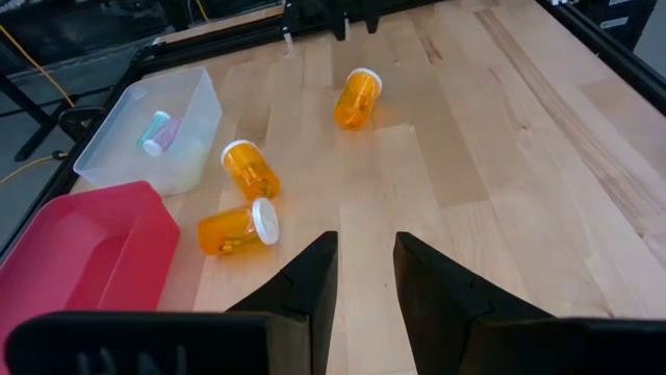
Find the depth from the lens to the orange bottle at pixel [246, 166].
From the lens, the orange bottle at pixel [246, 166] is about 37.6 centimetres away.
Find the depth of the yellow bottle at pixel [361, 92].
From the lens, the yellow bottle at pixel [361, 92] is about 41.9 centimetres away.
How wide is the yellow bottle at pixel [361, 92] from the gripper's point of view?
To fit around the yellow bottle at pixel [361, 92], the fingers should spread 4.2 centimetres.
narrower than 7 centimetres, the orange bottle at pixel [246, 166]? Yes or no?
Yes
